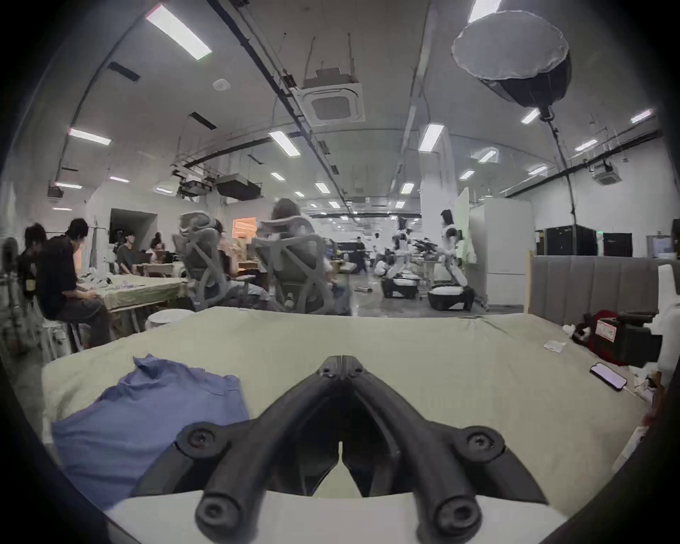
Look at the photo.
(1) Depth reading at point x=493, y=329?
Solution: approx. 0.73 meters
(2) Can you tell if point x=290, y=373 is closer to the camera than point x=437, y=255? (Y/N)
Solution: Y
(3) Compared to point x=309, y=302, how much farther from the lens is point x=459, y=171?
Solution: approx. 4.06 meters
(4) Find the distance between point x=373, y=347 and the camera.
Solution: approx. 0.67 meters
(5) Tell me how far into the scene point x=233, y=304 sits, measured from the camera.
Solution: approx. 1.49 meters
